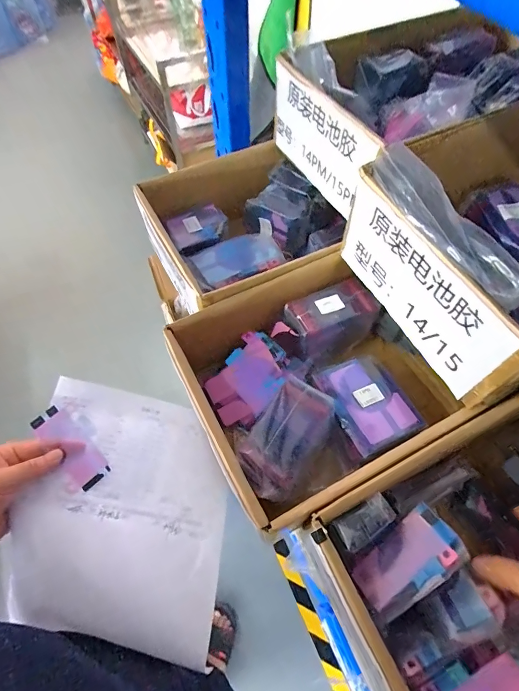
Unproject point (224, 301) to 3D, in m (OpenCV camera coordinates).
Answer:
(-0.038, -0.048, 0.413)

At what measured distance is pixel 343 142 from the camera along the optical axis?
40.1cm

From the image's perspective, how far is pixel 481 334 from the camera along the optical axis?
0.950 feet

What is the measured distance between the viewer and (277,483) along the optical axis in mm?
340

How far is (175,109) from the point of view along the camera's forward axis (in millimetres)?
1626

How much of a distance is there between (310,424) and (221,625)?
3.506ft

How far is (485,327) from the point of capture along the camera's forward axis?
11.18 inches

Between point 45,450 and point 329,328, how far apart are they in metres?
0.326

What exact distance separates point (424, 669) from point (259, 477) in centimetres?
19.7

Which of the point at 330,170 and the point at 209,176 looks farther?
the point at 209,176

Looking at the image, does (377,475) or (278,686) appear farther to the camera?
(278,686)

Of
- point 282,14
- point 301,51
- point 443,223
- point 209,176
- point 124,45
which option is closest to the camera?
point 443,223

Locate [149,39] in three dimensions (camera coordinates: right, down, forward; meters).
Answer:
(-0.510, -1.426, 1.767)

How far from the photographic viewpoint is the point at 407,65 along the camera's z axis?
1.637 feet

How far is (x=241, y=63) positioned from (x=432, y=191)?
12.65 inches

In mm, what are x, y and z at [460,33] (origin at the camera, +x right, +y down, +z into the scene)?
(260, -403, 491)

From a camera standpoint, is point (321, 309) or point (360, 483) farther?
point (321, 309)

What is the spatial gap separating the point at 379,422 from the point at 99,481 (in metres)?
0.294

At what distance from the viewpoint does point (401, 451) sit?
33.2 cm

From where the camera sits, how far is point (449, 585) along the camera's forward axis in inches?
12.39

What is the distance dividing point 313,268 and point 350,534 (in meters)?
0.274

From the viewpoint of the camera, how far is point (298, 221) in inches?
21.21

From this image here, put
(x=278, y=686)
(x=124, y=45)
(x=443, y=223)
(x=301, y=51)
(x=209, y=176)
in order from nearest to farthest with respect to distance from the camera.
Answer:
1. (x=443, y=223)
2. (x=301, y=51)
3. (x=209, y=176)
4. (x=278, y=686)
5. (x=124, y=45)
